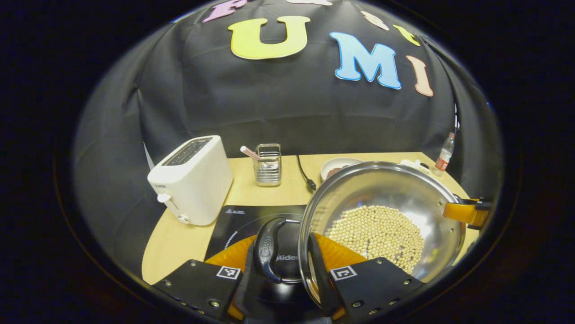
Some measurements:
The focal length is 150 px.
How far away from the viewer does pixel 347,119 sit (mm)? 569 mm or so.
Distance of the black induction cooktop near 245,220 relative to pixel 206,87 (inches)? Straight line: 22.5 in.
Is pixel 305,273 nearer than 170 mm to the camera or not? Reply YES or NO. YES
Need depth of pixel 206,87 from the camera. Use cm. It's 43.8 cm away.
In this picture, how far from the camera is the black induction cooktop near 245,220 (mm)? Close to 261 mm.
